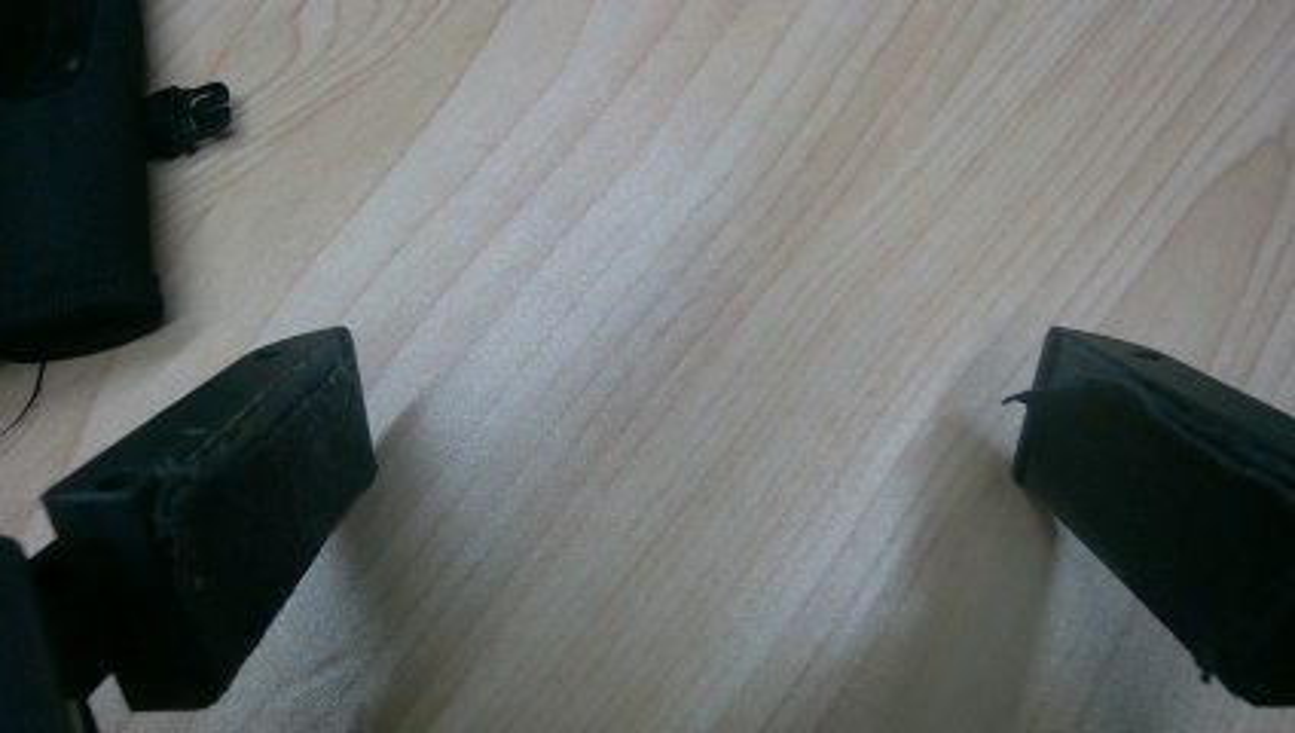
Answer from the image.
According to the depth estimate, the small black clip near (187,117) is 0.115 m from the camera.
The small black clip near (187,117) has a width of 0.013 m.
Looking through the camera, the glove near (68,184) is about 0.101 m away.
